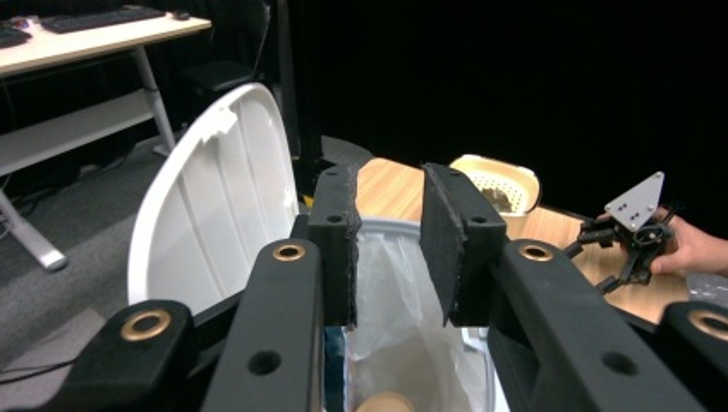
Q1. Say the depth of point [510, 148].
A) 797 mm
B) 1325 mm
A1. B

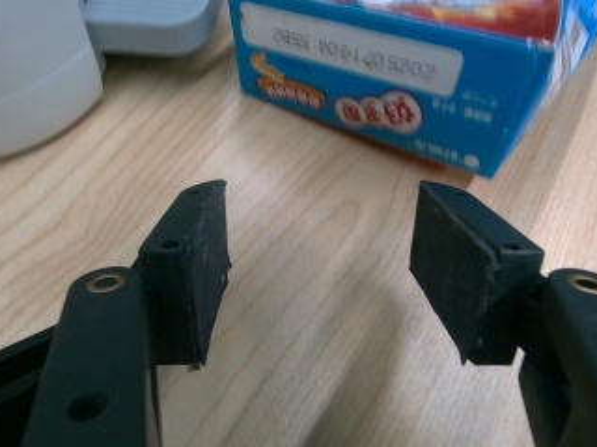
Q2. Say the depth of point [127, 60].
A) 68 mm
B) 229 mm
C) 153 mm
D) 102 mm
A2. C

